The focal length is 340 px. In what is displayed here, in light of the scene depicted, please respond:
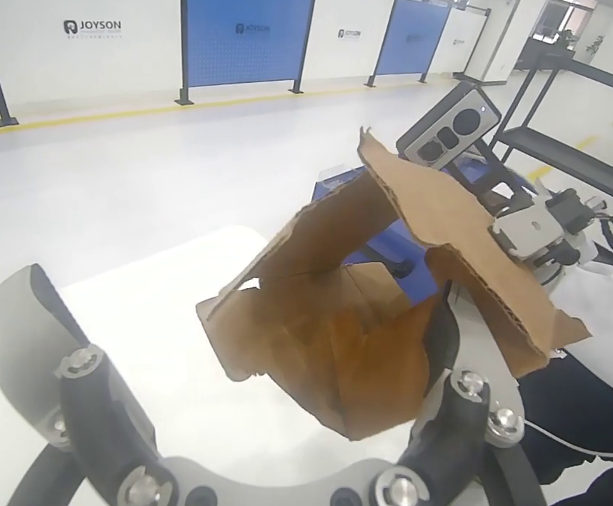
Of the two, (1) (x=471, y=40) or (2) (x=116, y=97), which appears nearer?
(2) (x=116, y=97)

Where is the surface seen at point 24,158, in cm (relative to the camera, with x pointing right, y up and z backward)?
(-186.3, 63.5, -207.8)

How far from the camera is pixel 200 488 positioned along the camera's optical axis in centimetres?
5.7

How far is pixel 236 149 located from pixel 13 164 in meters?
1.551

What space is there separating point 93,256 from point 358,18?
4207 mm

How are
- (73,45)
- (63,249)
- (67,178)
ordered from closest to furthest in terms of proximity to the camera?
(63,249) < (67,178) < (73,45)

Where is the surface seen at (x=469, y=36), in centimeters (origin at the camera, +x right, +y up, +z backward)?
(262.2, 347.0, -570.2)

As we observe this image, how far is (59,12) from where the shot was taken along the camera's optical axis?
220.7cm

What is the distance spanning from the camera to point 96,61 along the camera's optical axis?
2.553 m

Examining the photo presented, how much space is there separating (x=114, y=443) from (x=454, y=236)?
117mm

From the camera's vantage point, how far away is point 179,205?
204.7 centimetres

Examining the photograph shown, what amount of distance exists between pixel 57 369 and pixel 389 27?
5528 millimetres

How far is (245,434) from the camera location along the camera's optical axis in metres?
0.467

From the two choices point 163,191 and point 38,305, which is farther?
point 163,191

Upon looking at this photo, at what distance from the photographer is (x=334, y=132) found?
11.411 ft

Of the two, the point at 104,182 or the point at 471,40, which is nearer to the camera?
the point at 104,182

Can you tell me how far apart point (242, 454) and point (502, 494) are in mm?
450

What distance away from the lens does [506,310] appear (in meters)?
0.116

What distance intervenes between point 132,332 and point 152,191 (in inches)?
69.71

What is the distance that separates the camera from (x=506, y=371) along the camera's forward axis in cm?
9.5

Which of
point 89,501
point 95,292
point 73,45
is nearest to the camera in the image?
point 89,501

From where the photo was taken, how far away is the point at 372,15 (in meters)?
4.314

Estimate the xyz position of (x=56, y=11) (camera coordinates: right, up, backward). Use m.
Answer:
(-1.737, 1.691, -2.193)
